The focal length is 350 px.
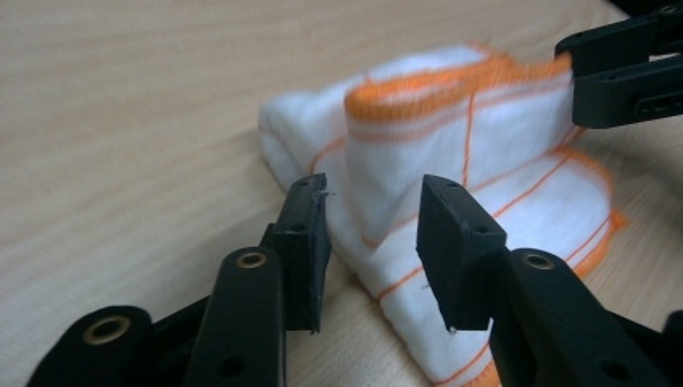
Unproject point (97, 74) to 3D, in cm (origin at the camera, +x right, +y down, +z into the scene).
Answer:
(-11.0, -5.3, 15.7)

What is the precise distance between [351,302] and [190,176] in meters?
0.082

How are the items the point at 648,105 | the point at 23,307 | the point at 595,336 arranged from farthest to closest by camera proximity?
1. the point at 648,105
2. the point at 23,307
3. the point at 595,336

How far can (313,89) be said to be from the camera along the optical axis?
0.188 meters

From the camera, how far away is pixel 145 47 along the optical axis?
0.568ft

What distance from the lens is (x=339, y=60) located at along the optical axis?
20.7 cm

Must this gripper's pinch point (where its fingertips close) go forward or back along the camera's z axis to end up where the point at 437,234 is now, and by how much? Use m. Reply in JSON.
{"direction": "back", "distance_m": 0.030}

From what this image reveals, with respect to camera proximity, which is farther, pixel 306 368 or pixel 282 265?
pixel 306 368

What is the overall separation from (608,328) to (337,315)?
0.091 metres

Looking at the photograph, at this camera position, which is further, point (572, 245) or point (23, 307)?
point (572, 245)

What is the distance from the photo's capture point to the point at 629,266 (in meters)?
0.181

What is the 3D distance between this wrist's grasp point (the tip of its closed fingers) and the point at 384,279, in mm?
23

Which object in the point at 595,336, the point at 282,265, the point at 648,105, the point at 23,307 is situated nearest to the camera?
the point at 595,336

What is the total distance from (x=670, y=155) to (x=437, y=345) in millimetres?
255

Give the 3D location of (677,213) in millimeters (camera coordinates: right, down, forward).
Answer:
(211, 13, 216)

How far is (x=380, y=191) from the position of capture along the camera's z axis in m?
0.103

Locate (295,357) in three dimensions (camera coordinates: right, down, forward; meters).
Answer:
(-0.015, 0.055, 0.117)

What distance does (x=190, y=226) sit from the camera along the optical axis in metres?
0.132

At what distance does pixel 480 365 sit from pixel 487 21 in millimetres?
272

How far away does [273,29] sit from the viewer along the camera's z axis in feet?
0.678

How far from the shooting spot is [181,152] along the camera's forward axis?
0.147 m

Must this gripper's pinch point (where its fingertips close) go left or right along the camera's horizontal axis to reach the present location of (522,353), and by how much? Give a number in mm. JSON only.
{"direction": "right", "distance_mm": 22}

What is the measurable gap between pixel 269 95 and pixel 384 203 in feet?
0.336

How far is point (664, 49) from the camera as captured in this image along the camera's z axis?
16.5 cm

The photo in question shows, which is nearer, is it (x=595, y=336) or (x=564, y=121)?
(x=595, y=336)

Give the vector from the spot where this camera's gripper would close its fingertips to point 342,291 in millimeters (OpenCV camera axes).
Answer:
(-10, 31, 22)

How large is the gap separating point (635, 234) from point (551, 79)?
124 mm
